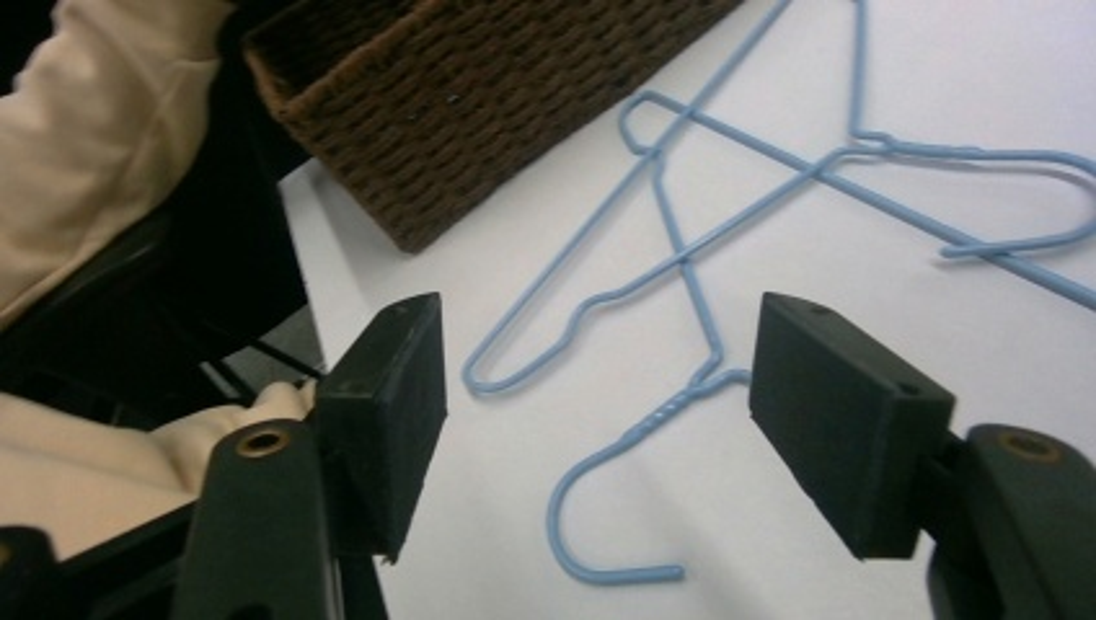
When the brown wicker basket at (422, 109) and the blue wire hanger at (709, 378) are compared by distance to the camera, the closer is the blue wire hanger.
